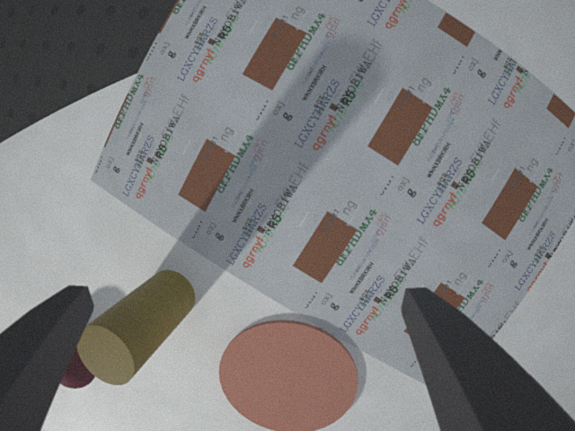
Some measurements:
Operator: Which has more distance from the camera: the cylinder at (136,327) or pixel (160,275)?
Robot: pixel (160,275)
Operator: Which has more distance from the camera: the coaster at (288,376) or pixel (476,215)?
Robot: coaster at (288,376)
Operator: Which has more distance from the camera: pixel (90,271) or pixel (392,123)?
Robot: pixel (90,271)
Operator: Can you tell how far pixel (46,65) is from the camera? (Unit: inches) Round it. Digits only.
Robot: 9
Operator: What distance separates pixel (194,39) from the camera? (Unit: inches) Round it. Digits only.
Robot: 8
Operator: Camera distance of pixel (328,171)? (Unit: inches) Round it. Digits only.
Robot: 9
